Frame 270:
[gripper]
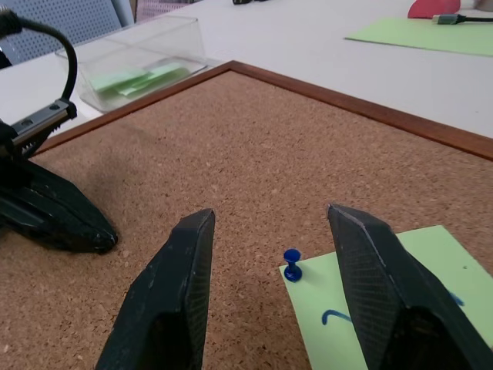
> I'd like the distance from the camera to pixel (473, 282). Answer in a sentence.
The range from the camera to pixel (473, 282) is 11.5 cm.
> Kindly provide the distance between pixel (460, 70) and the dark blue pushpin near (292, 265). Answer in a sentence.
Between pixel (460, 70) and the dark blue pushpin near (292, 265), the distance is 26.3 cm.
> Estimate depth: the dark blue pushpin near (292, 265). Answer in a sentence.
In this image, the depth of the dark blue pushpin near (292, 265) is roughly 12.3 cm.
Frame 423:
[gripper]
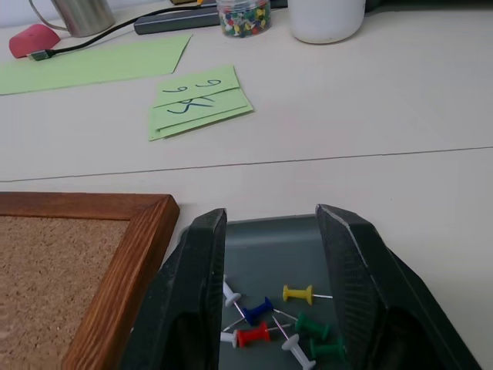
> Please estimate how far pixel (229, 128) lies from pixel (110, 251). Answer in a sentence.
A straight line from pixel (229, 128) to pixel (110, 251) would be 12.3 cm long.
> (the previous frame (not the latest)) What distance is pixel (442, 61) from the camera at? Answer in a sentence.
Seen from the camera, pixel (442, 61) lies at a depth of 28.5 cm.
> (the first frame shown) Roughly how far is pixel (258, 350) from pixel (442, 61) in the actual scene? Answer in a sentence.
Between pixel (258, 350) and pixel (442, 61), the distance is 31.2 cm.
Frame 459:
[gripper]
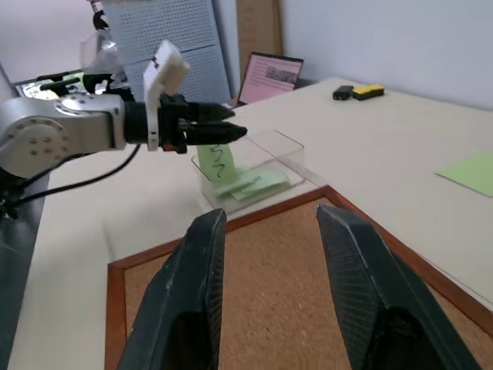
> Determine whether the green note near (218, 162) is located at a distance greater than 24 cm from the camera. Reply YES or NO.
YES.
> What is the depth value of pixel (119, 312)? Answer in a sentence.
Measured from the camera, pixel (119, 312) is 29.0 cm away.
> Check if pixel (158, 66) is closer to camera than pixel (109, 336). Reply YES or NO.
NO.
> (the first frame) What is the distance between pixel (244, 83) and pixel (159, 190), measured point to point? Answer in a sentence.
The direct distance between pixel (244, 83) and pixel (159, 190) works out to 15.9 cm.
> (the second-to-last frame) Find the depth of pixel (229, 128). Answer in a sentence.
The camera sees pixel (229, 128) at a depth of 23.3 cm.
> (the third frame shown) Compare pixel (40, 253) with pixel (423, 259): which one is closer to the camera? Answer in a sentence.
Comparing how far pixel (40, 253) and pixel (423, 259) are from the camera, the nearer is pixel (423, 259).
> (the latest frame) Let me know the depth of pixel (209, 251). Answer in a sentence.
Measured from the camera, pixel (209, 251) is 7.1 cm away.
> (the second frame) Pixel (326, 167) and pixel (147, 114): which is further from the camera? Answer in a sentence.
Of pixel (326, 167) and pixel (147, 114), the one sitting further away is pixel (147, 114).
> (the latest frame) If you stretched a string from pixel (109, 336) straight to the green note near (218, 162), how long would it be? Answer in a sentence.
The 3D distance between pixel (109, 336) and the green note near (218, 162) comes to 24.9 cm.
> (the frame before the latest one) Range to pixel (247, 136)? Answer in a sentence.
The camera sees pixel (247, 136) at a depth of 22.3 cm.
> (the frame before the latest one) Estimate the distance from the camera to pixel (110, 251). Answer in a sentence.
From where the picture was taken, pixel (110, 251) is about 16.1 cm away.
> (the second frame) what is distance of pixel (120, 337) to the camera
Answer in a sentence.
In camera coordinates, pixel (120, 337) has a depth of 12.8 cm.
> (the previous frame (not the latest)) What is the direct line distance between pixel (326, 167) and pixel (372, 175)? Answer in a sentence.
The segment joining pixel (326, 167) and pixel (372, 175) has a length of 2.7 cm.
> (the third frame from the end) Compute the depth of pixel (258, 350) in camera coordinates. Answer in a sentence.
The distance between the lens and pixel (258, 350) is 10.9 cm.
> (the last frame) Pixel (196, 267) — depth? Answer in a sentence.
The depth of pixel (196, 267) is 6.6 cm.
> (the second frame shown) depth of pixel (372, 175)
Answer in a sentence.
As far as I can tell, pixel (372, 175) is 17.9 cm from the camera.
